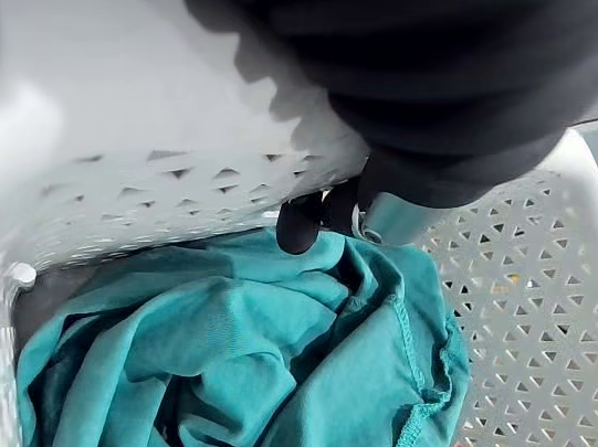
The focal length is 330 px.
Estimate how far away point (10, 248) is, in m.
0.083
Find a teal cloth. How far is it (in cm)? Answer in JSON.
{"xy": [238, 354], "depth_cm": 13.3}
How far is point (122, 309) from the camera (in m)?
0.137
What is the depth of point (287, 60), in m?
0.056
